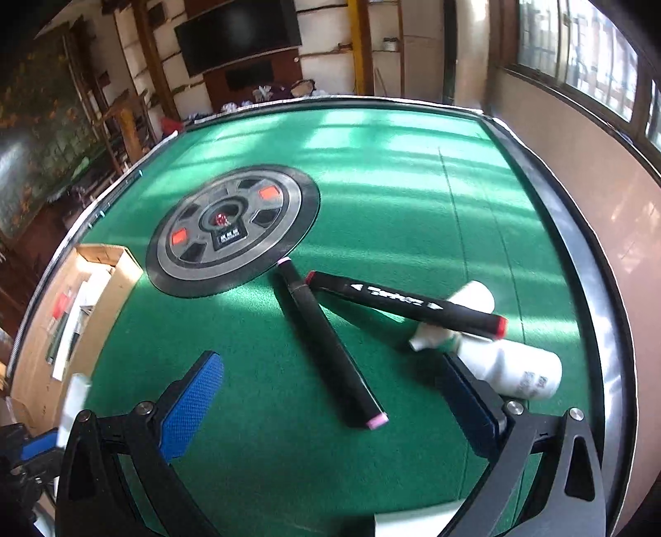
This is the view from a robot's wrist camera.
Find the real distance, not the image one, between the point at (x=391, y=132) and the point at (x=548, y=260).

32.2 cm

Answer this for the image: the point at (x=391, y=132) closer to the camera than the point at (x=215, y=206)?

no

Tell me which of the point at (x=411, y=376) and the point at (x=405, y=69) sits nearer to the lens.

the point at (x=411, y=376)

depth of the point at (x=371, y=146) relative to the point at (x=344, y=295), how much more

16.9 cm

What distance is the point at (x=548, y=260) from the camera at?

18.9 cm

